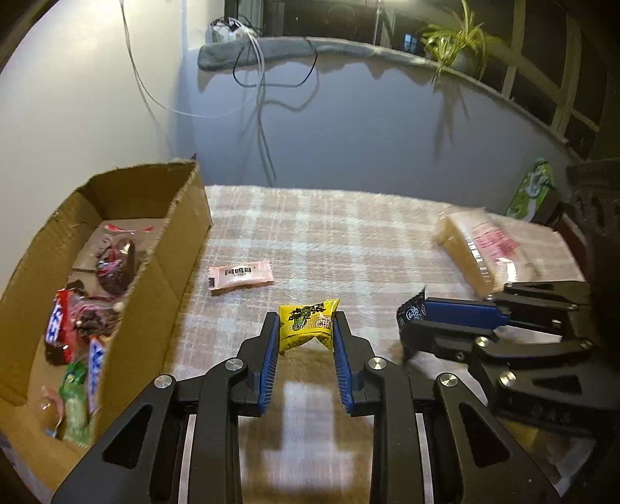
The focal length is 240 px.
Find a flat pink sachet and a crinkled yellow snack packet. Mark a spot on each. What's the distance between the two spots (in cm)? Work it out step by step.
Flat pink sachet: pixel (240, 274), depth ≈ 17.5 cm
Crinkled yellow snack packet: pixel (307, 325), depth ≈ 10.8 cm
Gap across the image ≈ 5.3 cm
Depth gap = 17.5 − 10.8 = 6.7 cm
Straight-line distance = √(gap across the image² + depth gap²) = √(5.3² + 6.7²) = 8.5 cm
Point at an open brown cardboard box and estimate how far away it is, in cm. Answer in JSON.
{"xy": [167, 271], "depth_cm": 13.1}
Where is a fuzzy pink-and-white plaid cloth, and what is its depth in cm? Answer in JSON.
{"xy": [348, 240], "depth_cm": 21.1}
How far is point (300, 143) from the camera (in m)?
0.591
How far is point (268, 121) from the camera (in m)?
0.545
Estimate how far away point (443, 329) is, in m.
0.104
